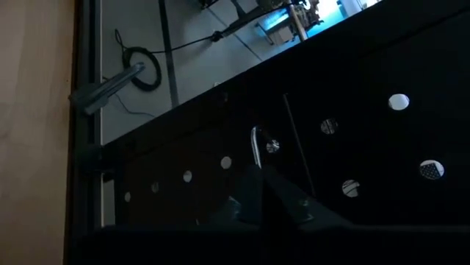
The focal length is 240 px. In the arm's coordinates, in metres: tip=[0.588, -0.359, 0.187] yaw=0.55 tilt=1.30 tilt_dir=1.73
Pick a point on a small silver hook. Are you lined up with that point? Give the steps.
Small silver hook: at (256, 147)
Spot straight below the gripper: (66, 245)
Offset right in the picture ≈ 0.013 m
Offset up in the picture ≈ 0.029 m
Picture right, in the arm's axes = (cos(yaw), sin(yaw)) = (cos(0.55), sin(0.55)) = (0.853, 0.523)
Picture up, in the arm's axes = (-sin(yaw), cos(yaw)) = (-0.523, 0.853)
Move = offset right × picture right + offset up × picture up = 0.013 × (0.853, 0.523) + 0.029 × (-0.523, 0.853) = (-0.004, 0.032) m
New position = tip + move = (0.588, -0.359) + (-0.004, 0.032) = (0.584, -0.327) m
Distance to move = √((-0.004)² + 0.032²) = 0.032 m
Lined up (within 0.02 m)? 0.032 ≥ 0.02, so no
